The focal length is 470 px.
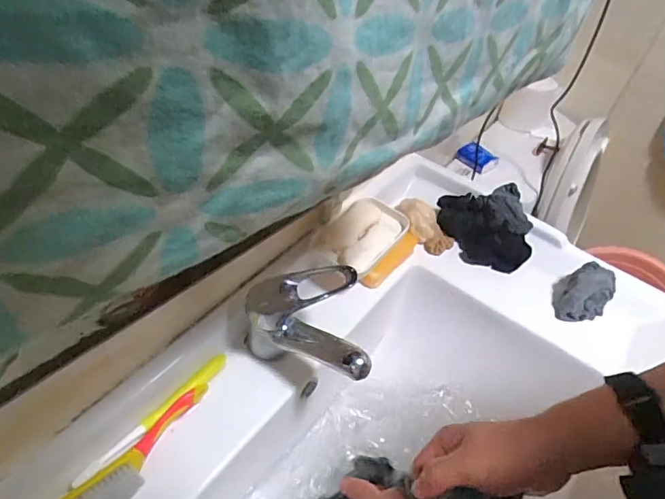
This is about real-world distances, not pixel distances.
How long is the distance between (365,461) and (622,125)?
133.0cm

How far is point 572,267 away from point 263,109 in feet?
2.173

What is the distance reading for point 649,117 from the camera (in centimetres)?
138.9

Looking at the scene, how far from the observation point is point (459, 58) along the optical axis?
207 millimetres

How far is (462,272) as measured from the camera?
0.683 m

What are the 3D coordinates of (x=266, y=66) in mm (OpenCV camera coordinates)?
(-17, -46, 117)

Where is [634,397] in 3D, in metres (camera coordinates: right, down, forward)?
(0.240, 0.118, 0.372)

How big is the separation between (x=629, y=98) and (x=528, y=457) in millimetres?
1282

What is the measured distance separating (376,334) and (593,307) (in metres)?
0.290

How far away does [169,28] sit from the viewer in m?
0.099

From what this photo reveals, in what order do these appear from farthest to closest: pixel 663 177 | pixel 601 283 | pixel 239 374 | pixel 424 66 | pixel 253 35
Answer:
pixel 663 177 → pixel 601 283 → pixel 239 374 → pixel 424 66 → pixel 253 35

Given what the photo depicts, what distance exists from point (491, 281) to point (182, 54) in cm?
63.9

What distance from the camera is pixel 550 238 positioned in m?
0.695

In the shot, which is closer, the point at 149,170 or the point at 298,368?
the point at 149,170

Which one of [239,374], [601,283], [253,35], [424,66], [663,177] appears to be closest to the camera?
[253,35]

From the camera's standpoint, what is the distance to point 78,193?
113 mm

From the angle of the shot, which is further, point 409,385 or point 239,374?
point 409,385

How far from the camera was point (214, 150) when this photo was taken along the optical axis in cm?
12.7

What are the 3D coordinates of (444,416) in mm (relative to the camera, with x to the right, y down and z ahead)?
(150, 224, 627)

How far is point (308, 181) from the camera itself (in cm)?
16.1

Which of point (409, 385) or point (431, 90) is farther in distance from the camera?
point (409, 385)

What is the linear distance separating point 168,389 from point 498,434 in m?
0.332

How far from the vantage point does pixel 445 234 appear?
0.699 meters
